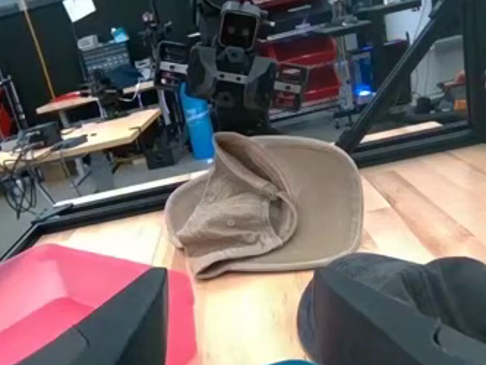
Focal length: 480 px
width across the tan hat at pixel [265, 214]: 0.148 meters
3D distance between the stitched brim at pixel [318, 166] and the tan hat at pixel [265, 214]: 0.080 meters
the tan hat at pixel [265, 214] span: 0.229 meters
